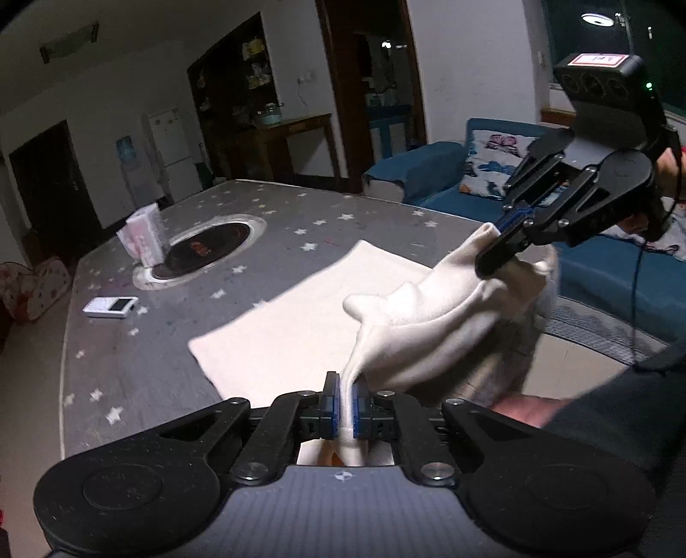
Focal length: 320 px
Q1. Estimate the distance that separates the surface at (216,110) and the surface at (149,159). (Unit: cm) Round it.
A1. Approx. 123 cm

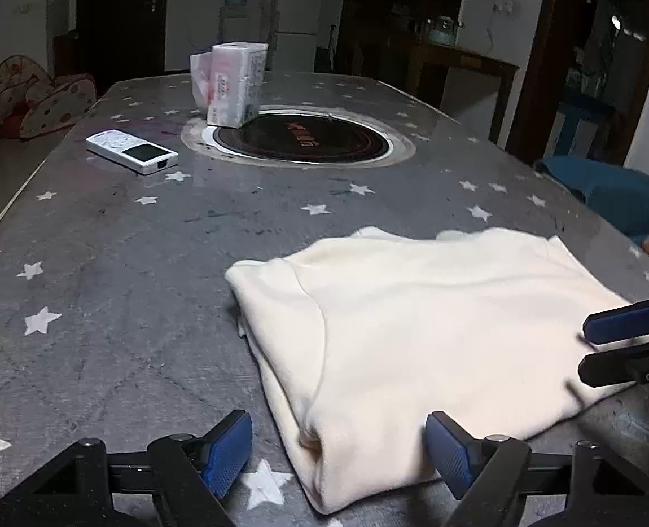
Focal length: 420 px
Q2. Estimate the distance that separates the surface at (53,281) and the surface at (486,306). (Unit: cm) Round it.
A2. Approx. 28 cm

